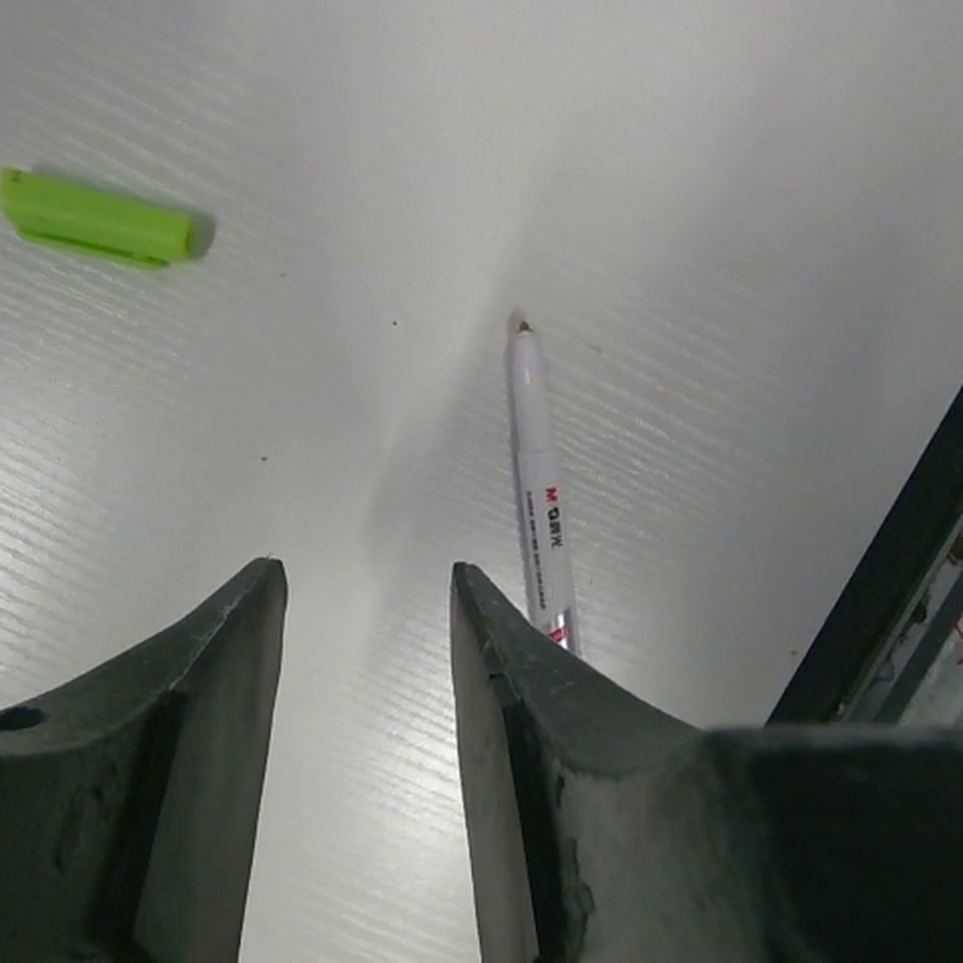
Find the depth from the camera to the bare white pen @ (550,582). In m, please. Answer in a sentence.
Relative to the camera, the bare white pen @ (550,582) sits at a depth of 0.205 m.
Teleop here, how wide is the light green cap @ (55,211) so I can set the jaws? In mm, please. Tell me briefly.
For the light green cap @ (55,211), the width is 15 mm.
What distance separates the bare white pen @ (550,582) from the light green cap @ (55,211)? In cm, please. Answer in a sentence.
The actual distance between the bare white pen @ (550,582) and the light green cap @ (55,211) is close to 14.9 cm.
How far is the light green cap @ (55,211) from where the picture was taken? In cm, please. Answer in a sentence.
Looking through the camera, the light green cap @ (55,211) is about 17.6 cm away.
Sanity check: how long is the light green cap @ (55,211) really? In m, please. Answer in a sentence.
The object referred to as the light green cap @ (55,211) is roughly 0.042 m long.
